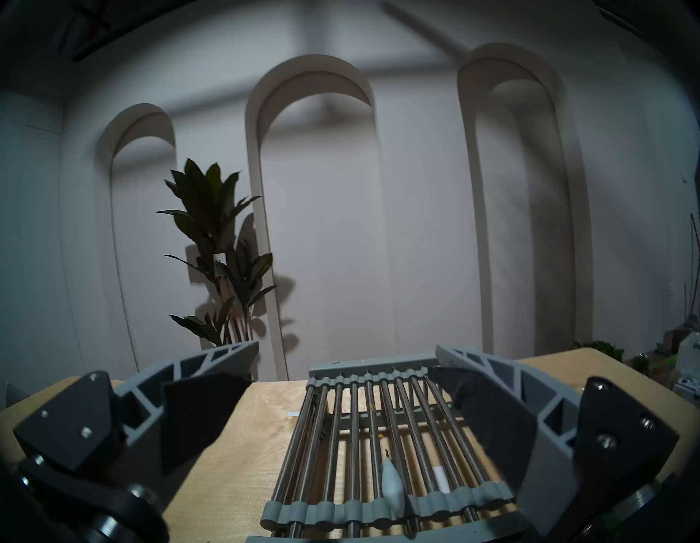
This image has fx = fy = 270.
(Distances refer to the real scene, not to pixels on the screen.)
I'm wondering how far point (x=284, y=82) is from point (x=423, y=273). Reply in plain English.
Close to 1.56 m.
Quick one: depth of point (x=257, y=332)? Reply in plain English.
Looks like 1.63 m.
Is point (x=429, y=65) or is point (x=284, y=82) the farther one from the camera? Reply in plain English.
That would be point (x=284, y=82).
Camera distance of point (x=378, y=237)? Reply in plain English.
Estimated at 1.71 m.
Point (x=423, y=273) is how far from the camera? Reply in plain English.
The camera is 1.52 m from point (x=423, y=273).
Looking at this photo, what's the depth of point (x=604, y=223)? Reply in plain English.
That's 1.41 m.
